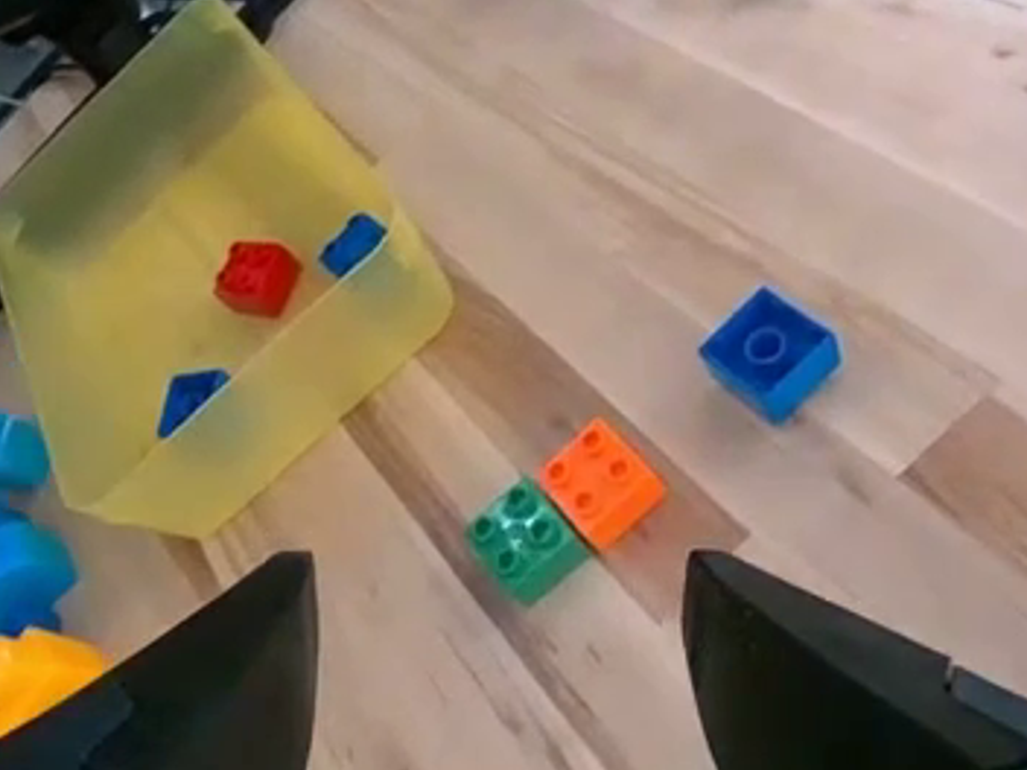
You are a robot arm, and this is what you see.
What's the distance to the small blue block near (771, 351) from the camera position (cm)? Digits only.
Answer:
32.4
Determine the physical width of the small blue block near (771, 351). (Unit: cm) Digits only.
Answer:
3.7
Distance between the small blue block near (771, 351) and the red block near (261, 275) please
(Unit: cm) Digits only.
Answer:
25.5
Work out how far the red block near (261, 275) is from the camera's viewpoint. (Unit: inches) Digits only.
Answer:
18.6
